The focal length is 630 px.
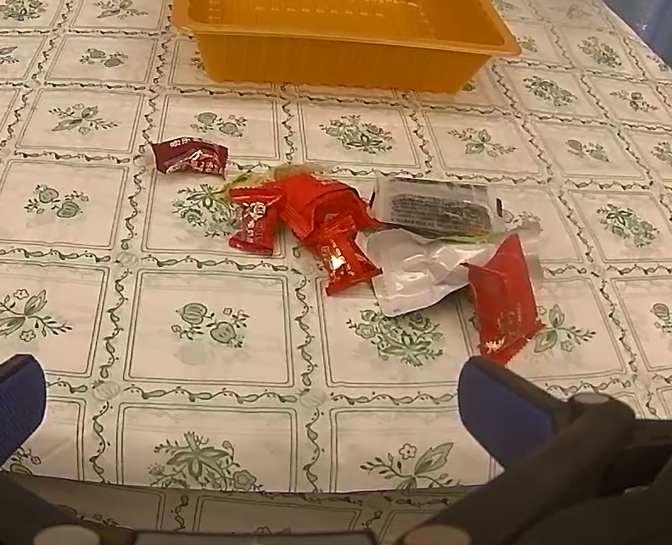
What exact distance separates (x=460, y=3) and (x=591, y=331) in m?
0.334

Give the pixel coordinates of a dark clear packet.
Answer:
(434,204)

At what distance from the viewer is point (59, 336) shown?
31.0 cm

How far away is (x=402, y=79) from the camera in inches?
19.57

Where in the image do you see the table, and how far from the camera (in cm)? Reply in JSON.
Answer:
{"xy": [14, 197], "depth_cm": 36.5}

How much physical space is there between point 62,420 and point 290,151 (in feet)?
0.806

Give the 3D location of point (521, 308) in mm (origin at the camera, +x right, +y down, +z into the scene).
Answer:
(102, 21, 339)

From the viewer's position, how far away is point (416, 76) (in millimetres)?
496

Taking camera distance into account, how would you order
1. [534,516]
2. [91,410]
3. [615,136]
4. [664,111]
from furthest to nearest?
1. [664,111]
2. [615,136]
3. [91,410]
4. [534,516]

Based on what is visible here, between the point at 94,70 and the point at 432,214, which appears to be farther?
the point at 94,70

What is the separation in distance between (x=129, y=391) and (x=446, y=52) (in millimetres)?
345

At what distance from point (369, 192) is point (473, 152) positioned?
4.08 inches

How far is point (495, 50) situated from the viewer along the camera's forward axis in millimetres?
464

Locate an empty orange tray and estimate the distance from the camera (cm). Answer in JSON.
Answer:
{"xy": [338, 9], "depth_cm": 58.6}

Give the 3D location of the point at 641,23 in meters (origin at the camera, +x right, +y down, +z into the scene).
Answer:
(0.619, -0.468, 1.080)

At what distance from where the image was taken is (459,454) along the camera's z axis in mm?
310

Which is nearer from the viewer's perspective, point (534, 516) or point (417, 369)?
point (534, 516)

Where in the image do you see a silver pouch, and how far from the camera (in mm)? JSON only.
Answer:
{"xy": [417, 269], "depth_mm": 363}

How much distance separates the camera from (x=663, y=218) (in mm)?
460

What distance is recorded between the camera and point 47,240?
0.350 m

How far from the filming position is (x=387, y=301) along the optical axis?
14.26 inches
